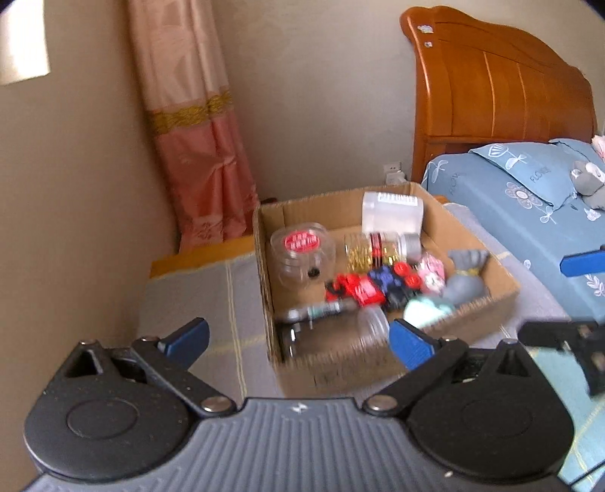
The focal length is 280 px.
Of point <471, 435> and point <255, 395>, the lower depth value goes to point <471, 435>.
From the viewpoint of this photo, point <297, 164> is 107.0 cm away.
As the crow flies, point <297, 164> to point <255, 395> is 95.6 cm.
